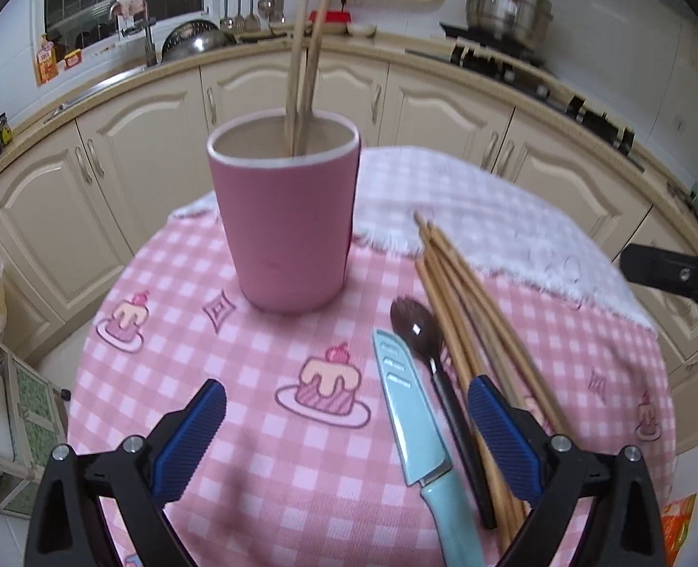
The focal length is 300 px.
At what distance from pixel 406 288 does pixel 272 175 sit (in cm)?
13.5

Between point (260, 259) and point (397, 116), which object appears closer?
point (260, 259)

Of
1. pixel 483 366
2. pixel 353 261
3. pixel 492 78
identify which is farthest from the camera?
pixel 492 78

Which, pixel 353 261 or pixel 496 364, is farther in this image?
pixel 353 261

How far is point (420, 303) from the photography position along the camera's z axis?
21.0cm

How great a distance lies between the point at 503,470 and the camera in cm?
7.3

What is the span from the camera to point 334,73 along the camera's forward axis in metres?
0.885

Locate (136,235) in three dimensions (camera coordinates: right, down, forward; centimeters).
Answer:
(-79.5, -18.9, 90.2)

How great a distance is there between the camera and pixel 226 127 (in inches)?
5.70

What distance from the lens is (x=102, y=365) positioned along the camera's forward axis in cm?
15.1

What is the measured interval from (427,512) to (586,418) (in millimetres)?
144

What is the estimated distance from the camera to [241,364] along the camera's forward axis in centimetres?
17.0

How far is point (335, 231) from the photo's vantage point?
16.0 centimetres

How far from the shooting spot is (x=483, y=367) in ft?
0.575

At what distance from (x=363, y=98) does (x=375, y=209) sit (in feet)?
2.696

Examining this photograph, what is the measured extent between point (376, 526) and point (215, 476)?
9.0 cm

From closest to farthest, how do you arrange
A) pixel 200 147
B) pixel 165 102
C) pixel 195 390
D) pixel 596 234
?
pixel 195 390
pixel 596 234
pixel 165 102
pixel 200 147

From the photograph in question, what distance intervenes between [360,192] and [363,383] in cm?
18.8

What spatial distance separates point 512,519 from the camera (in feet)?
0.358

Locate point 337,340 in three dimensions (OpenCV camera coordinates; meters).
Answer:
(-0.007, 0.036, 0.187)

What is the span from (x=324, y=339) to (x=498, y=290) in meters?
0.149

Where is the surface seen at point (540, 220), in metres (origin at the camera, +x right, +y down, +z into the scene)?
(0.227, -0.077, 0.296)

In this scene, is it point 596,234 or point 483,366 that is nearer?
point 483,366
